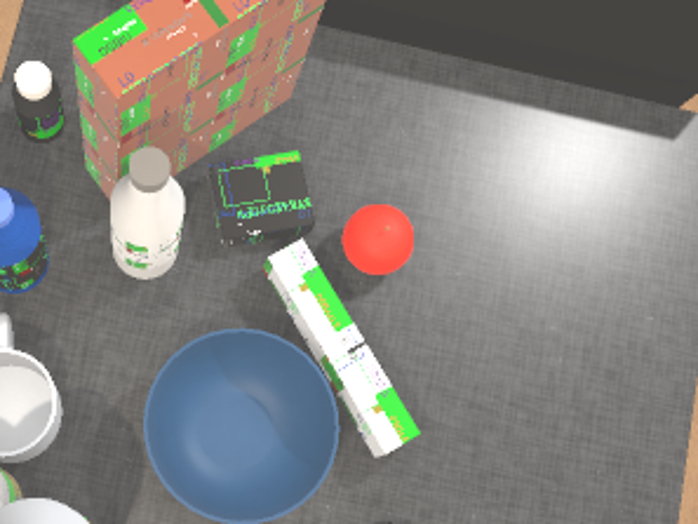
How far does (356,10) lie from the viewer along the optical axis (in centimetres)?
124.6

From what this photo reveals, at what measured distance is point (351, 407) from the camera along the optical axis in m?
1.016

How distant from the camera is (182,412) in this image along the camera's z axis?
998mm

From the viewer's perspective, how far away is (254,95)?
1007 millimetres

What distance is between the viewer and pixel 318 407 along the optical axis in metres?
0.997

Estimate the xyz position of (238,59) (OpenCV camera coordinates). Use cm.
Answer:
(-8.6, -15.6, 88.8)

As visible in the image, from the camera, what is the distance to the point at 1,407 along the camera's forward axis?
0.975m

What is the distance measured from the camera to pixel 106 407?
99.6 cm

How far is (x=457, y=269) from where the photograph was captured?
1.089m

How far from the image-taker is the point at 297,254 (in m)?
1.017

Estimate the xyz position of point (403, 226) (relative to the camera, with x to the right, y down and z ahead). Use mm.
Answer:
(45, -30, 1030)
